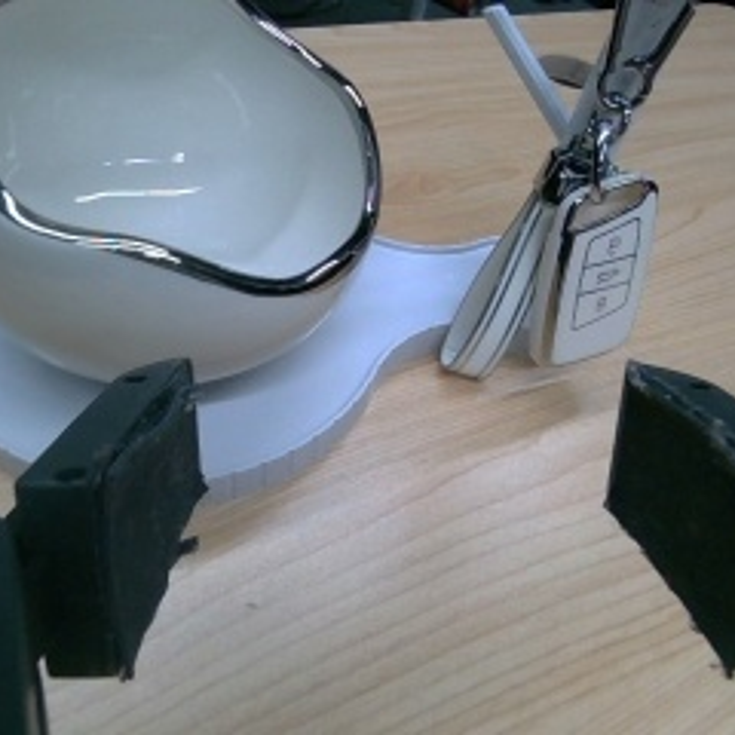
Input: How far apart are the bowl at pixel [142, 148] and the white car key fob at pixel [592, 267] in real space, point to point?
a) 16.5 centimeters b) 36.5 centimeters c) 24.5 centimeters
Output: a
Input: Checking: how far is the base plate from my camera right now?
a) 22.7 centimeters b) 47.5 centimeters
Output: a
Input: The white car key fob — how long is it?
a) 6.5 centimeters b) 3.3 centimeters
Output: a
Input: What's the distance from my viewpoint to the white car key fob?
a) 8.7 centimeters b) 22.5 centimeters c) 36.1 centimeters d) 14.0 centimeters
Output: b
